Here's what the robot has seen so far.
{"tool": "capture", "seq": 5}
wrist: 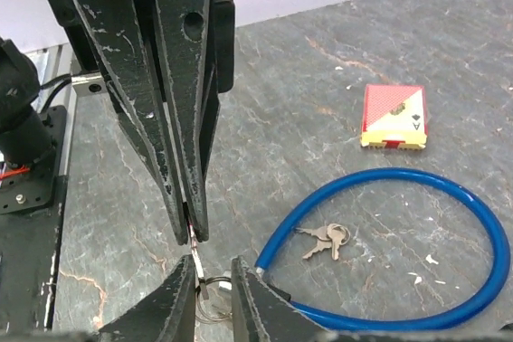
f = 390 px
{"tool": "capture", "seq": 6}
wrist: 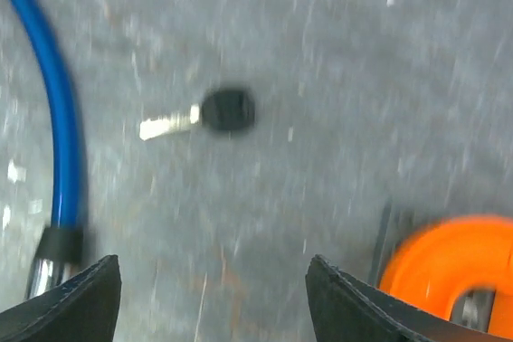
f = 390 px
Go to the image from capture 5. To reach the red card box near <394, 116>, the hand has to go right.
